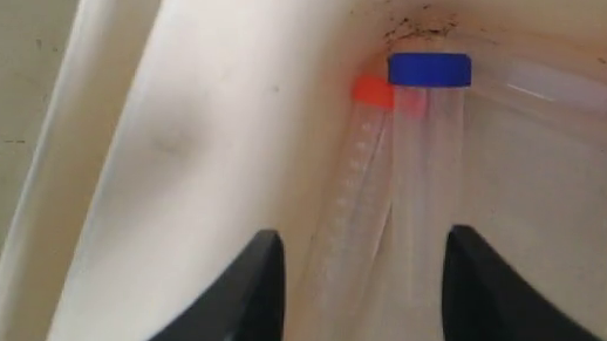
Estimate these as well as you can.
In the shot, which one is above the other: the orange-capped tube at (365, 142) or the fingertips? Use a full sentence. In the shot, the orange-capped tube at (365, 142) is above the fingertips.
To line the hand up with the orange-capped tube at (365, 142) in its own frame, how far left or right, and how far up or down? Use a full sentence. In the tool frame, pointing the fingers straight at the orange-capped tube at (365, 142) calls for a shift of 0.2 cm to the right and 3.7 cm down.
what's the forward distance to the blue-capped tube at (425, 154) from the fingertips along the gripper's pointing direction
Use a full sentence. The forward distance from the fingertips along the gripper's axis to the blue-capped tube at (425, 154) is 14.2 cm.
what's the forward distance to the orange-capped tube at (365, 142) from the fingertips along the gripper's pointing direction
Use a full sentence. The forward distance from the fingertips along the gripper's axis to the orange-capped tube at (365, 142) is 15.4 cm.
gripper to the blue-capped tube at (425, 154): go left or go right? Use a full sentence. To bring the tool in line with the blue-capped tube at (425, 154), nudge it right.
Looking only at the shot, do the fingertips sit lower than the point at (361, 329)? No.
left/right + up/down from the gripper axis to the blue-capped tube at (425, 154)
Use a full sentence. Aligning the claw with the blue-capped tube at (425, 154) in the gripper's frame takes 3.0 cm to the right and 3.8 cm down.
